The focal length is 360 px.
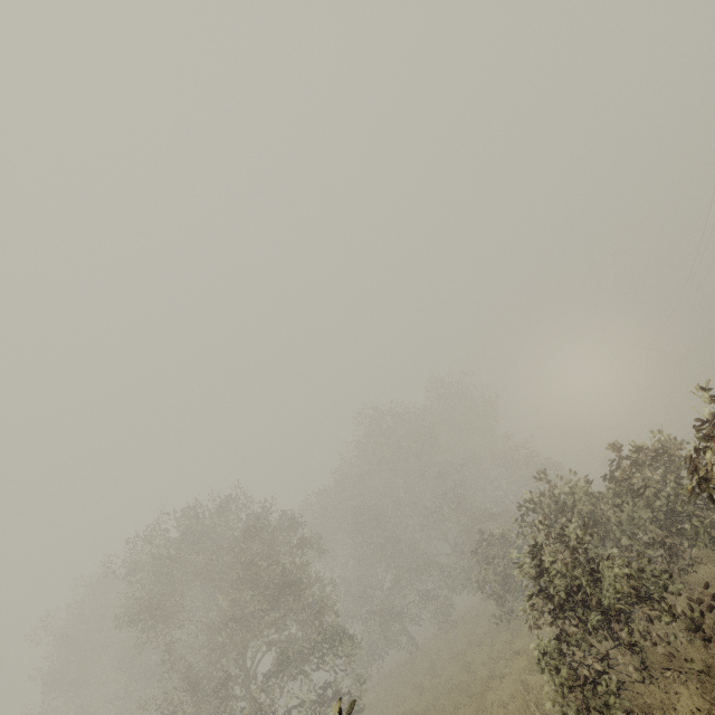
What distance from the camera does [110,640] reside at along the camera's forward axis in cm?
2270

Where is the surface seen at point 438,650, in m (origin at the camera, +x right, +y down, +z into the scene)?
(4.67, 16.91, 20.61)

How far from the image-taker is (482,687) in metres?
10.4

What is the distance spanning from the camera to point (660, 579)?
18.8 feet

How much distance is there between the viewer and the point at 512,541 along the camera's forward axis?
17.2m

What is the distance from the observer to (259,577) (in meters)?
13.9

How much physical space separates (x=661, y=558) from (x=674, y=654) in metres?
2.31

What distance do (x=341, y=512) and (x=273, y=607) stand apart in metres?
17.1

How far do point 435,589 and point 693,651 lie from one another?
2491cm

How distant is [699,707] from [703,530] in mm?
4067

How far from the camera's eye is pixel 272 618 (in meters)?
13.5

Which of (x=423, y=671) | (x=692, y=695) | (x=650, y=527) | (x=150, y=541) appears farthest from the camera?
(x=423, y=671)

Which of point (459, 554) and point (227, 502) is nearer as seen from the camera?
point (227, 502)

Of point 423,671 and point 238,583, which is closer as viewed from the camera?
point 238,583

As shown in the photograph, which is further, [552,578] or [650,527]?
[650,527]

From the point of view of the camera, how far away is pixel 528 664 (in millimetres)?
9453

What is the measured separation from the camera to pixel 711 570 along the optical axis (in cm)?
740

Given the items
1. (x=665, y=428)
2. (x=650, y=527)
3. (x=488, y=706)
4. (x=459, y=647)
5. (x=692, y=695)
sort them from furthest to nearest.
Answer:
(x=665, y=428) → (x=459, y=647) → (x=488, y=706) → (x=650, y=527) → (x=692, y=695)

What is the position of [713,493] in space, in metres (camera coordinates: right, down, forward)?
(4.67, 1.78, 4.70)

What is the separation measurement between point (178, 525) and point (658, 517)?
18.3 meters

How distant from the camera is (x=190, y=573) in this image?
1609 cm
